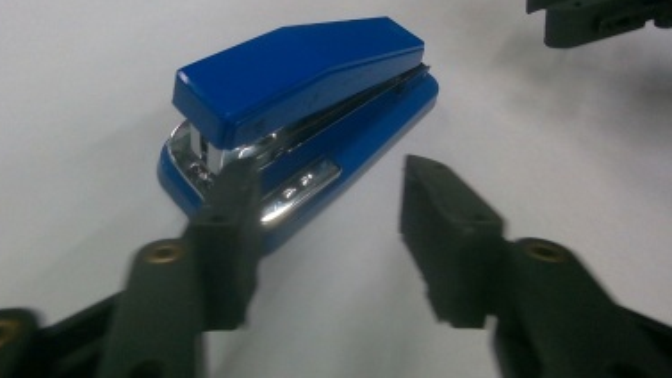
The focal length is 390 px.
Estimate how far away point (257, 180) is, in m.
0.092
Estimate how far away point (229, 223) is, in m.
0.072
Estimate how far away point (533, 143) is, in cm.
19.5
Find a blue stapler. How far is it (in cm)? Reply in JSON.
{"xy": [303, 98], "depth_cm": 11.6}
